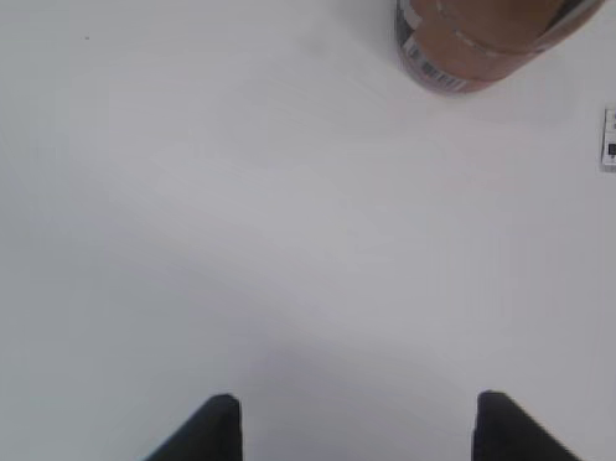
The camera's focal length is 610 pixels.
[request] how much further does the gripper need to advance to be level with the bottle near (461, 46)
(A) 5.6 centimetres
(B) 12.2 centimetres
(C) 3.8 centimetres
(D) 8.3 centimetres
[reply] B
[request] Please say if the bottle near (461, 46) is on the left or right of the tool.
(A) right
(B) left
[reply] A
